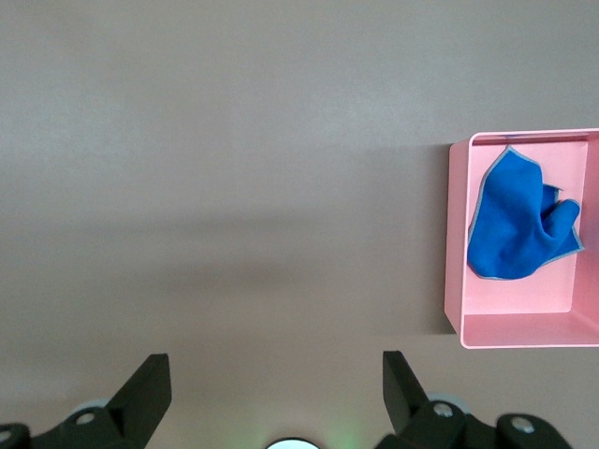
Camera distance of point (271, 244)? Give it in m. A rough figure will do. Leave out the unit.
0.64

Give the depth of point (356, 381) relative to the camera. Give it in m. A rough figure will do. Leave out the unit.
0.68

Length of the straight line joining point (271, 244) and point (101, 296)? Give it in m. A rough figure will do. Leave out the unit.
0.34

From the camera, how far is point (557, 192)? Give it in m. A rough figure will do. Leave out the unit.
0.59

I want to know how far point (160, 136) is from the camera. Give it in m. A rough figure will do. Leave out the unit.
0.61

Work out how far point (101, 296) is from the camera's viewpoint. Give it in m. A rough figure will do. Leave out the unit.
0.67

